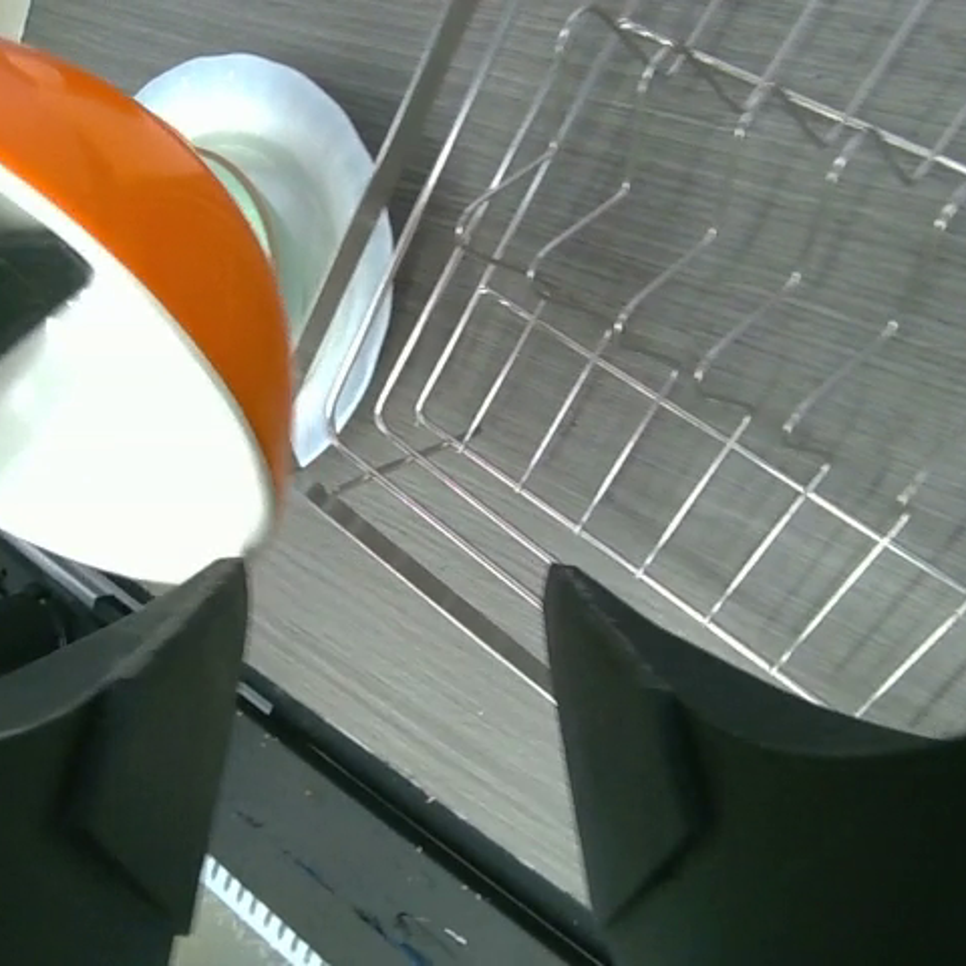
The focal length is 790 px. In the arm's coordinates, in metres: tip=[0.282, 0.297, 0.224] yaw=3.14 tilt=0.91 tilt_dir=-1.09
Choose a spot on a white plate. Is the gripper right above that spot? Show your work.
White plate: at (240, 105)
Going straight down, the gripper lands at: (657, 484)
Offset right in the picture ~ -0.184 m
Offset up in the picture ~ 0.170 m
Picture right, in the arm's axes = (cos(yaw), sin(yaw)) = (cos(3.14), sin(3.14)) = (-1.000, 0.002)
Picture up, in the arm's axes = (-sin(yaw), cos(yaw)) = (-0.002, -1.000)
Move = offset right * picture right + offset up * picture up = -0.184 * (-1.000, 0.002) + 0.170 * (-0.002, -1.000) = (0.184, -0.170) m
Target = tip + move = (0.282, 0.297) + (0.184, -0.170) = (0.466, 0.127) m
Distance to move = sqrt(0.184**2 + (-0.170)**2) = 0.251 m
Lined up (within 0.02 m)? 0.251 >= 0.02, so no
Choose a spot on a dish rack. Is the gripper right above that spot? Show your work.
Dish rack: at (715, 357)
Going straight down, the gripper lands at: (657, 484)
Offset right in the picture ~ 0.021 m
Offset up in the picture ~ 0.052 m
Picture right, in the arm's axes = (cos(yaw), sin(yaw)) = (cos(3.14), sin(3.14)) = (-1.000, 0.002)
Picture up, in the arm's axes = (-sin(yaw), cos(yaw)) = (-0.002, -1.000)
Move = offset right * picture right + offset up * picture up = 0.021 * (-1.000, 0.002) + 0.052 * (-0.002, -1.000) = (-0.021, -0.052) m
Target = tip + move = (0.282, 0.297) + (-0.021, -0.052) = (0.261, 0.245) m
Distance to move = sqrt((-0.021)**2 + (-0.052)**2) = 0.056 m
Lined up (within 0.02 m)? 0.056 >= 0.02, so no
